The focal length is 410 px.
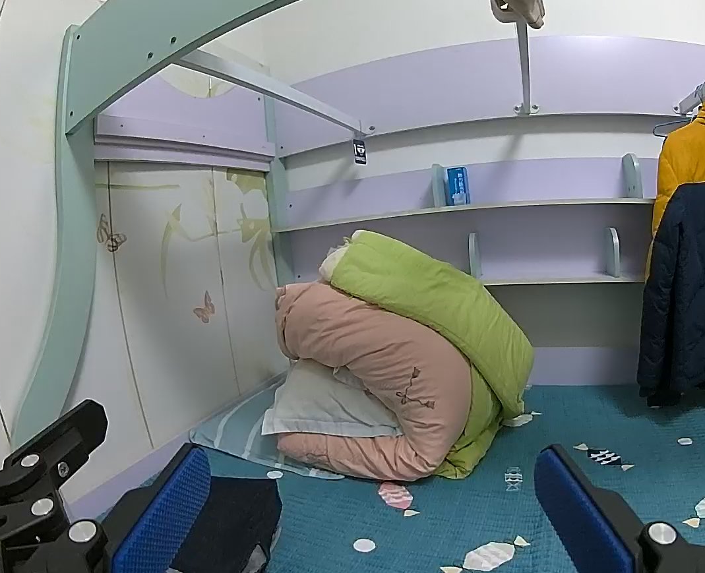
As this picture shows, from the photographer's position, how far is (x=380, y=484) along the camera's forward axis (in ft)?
2.747

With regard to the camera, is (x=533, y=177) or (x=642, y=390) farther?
(x=533, y=177)

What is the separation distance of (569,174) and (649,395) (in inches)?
27.67

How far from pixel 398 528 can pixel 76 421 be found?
723 mm

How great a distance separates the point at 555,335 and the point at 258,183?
1163 mm

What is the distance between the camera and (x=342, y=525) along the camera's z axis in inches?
27.85

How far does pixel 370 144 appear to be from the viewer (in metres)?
1.393

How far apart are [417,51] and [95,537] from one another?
148.4cm

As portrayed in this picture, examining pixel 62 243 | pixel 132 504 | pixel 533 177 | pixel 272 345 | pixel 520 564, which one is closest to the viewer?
pixel 132 504

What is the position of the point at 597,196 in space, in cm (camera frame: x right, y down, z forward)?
(75.3, -30.2, 108.2)

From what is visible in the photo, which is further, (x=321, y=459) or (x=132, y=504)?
(x=321, y=459)

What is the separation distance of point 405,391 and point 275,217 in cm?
92.6

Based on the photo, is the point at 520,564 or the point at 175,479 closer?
the point at 175,479

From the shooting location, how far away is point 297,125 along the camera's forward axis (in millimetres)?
1462

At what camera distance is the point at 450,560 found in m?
0.566

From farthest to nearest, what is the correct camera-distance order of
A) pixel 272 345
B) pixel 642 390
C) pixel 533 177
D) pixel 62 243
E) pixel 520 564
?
pixel 272 345, pixel 533 177, pixel 642 390, pixel 62 243, pixel 520 564

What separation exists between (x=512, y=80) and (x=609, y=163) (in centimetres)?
40.0

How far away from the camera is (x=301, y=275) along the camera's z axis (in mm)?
1545

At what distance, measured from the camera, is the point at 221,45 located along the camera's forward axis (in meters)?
1.263

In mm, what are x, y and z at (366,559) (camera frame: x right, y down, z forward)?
(21, 479, 601)

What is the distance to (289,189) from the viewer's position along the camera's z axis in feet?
5.078

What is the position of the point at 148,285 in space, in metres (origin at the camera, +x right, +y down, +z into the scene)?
(-0.543, -0.014, 0.992)

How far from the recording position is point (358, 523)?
707mm
